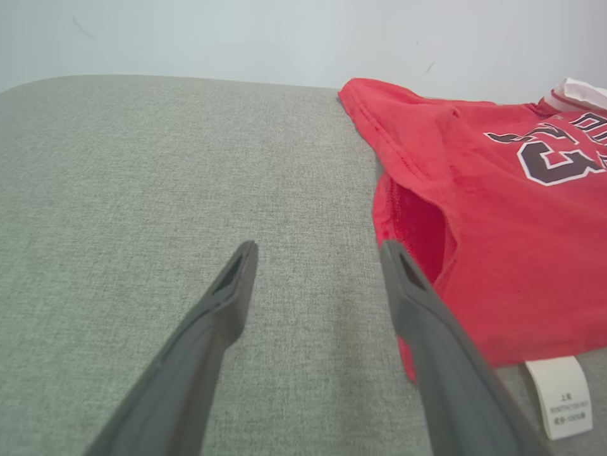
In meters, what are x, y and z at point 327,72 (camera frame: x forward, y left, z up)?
(0.553, -0.043, 0.276)

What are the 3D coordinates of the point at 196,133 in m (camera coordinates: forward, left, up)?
(0.254, 0.086, 0.076)

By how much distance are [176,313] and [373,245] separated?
0.361 feet

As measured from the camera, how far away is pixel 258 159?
9.04 inches

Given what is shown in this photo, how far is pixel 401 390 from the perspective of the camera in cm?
12.8

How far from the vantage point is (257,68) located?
1.797 ft

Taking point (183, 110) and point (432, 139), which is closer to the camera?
point (432, 139)

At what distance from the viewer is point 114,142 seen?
24.0cm

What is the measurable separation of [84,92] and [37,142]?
0.11 metres

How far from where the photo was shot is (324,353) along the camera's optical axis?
136 mm

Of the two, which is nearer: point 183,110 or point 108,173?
point 108,173

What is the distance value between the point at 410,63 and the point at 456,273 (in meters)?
0.51

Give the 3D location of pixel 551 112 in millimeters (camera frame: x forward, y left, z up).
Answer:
(343, -291, 136)

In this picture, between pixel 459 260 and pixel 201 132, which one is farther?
pixel 201 132

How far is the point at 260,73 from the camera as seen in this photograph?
0.55 m

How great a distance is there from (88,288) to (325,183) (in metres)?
0.15

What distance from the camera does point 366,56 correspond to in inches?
21.18

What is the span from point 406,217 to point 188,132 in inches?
7.28

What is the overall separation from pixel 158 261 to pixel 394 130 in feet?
0.61

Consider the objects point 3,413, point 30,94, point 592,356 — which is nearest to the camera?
point 3,413

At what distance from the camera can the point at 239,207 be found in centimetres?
19.2

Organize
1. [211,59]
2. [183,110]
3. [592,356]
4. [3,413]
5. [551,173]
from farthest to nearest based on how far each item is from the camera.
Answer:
[211,59]
[183,110]
[551,173]
[592,356]
[3,413]

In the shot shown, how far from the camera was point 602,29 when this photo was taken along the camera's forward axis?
496mm
